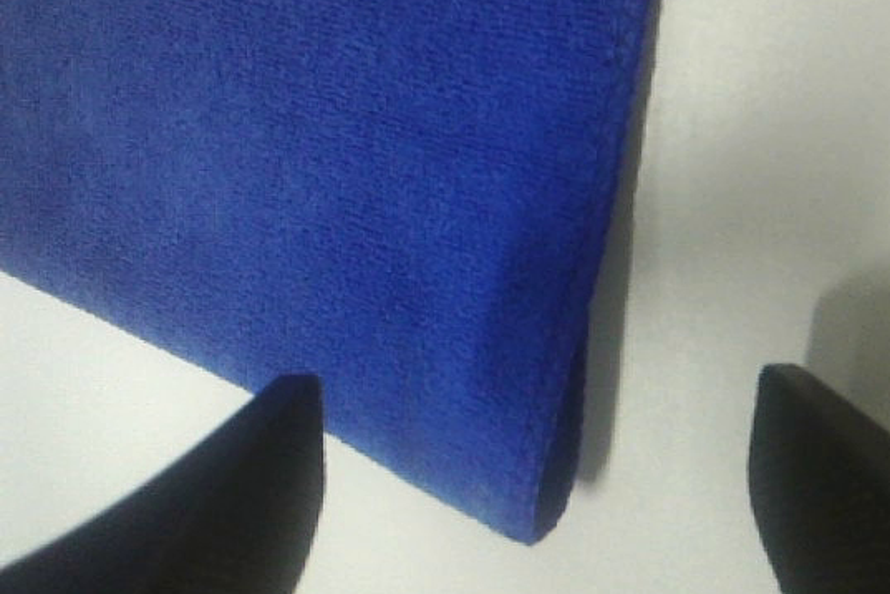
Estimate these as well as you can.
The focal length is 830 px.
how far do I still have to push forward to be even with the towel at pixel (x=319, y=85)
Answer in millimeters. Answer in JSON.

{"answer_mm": 59}

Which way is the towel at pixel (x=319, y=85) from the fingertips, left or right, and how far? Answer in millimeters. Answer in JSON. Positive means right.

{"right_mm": -40}

